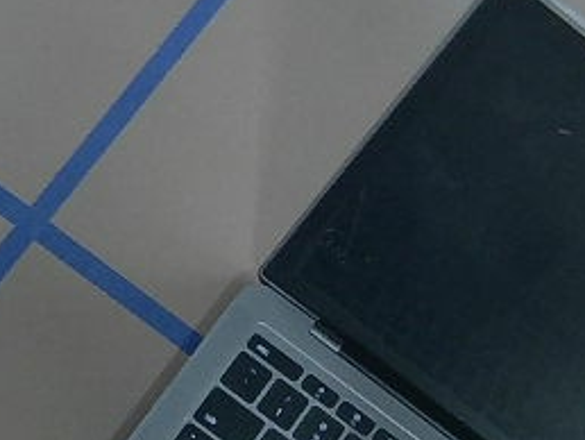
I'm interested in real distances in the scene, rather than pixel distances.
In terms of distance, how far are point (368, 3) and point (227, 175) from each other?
10.3 centimetres

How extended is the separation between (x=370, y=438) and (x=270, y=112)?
0.491ft

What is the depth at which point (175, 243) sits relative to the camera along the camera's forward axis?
45.5 centimetres

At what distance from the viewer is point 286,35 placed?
0.48 metres

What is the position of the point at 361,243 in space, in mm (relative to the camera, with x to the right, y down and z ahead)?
(26, 9, 397)

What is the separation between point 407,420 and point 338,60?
16.3cm

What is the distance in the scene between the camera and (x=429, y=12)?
48.7cm

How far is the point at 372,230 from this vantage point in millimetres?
388

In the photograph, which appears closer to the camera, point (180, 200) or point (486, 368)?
point (486, 368)

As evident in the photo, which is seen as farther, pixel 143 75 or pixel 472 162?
pixel 143 75

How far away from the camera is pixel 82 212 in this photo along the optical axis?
45.2 centimetres

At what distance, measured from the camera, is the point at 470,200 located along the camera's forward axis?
13.77 inches

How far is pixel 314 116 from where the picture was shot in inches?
18.60

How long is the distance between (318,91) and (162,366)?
140 millimetres

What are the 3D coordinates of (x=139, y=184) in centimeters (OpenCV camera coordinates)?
(-6.6, -1.5, 45.7)

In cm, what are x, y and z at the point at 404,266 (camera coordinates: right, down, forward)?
(4.2, 1.8, 39.5)

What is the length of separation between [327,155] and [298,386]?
0.340 ft

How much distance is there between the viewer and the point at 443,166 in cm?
34.5

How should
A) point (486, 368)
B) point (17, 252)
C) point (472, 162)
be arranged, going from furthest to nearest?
point (17, 252) > point (486, 368) > point (472, 162)

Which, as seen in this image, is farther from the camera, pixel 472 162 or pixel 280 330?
pixel 280 330

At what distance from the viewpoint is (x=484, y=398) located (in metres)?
0.43

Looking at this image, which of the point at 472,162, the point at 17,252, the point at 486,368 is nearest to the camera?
the point at 472,162

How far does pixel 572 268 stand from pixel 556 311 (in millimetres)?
26
